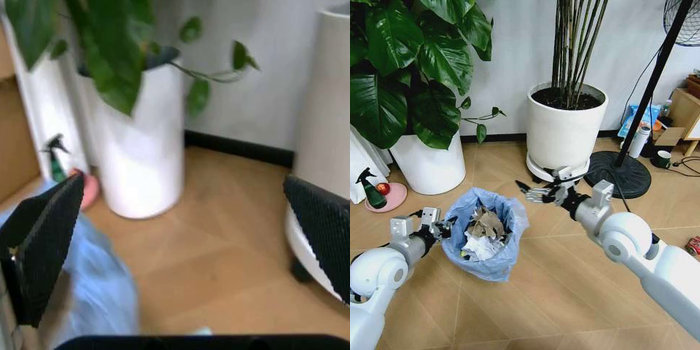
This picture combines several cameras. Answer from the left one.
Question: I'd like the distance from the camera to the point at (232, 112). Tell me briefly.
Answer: I'd say 109.1 centimeters.

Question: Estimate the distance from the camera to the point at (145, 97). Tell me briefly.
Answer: The point at (145, 97) sits about 69.2 centimeters away.

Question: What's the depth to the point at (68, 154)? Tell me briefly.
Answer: Looks like 99.0 centimeters.

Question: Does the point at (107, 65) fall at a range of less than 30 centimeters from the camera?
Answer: No

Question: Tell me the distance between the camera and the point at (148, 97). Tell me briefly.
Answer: Depth: 69.6 centimeters.

